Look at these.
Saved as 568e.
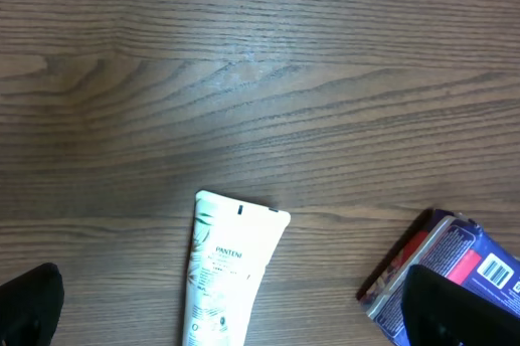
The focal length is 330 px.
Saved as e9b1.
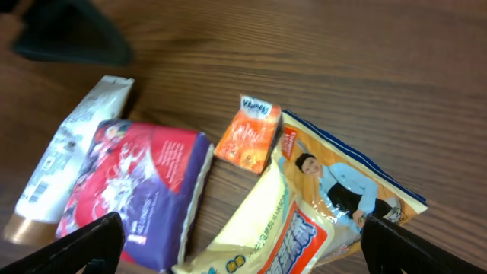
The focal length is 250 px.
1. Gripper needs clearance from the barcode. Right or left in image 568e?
left
